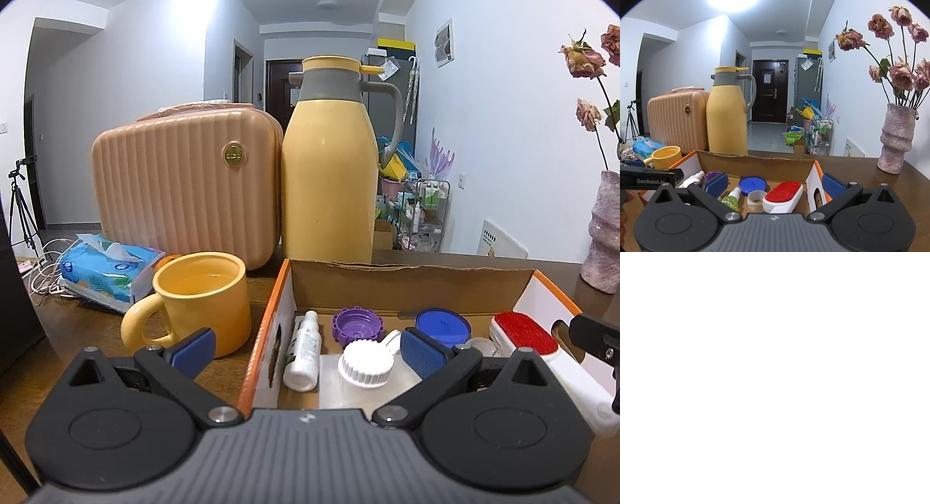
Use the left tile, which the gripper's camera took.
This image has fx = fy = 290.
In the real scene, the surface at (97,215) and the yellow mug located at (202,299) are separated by 135.0 in, point to point.
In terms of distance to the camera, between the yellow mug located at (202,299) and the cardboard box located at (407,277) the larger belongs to the cardboard box.
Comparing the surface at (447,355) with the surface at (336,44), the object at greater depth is the surface at (336,44).
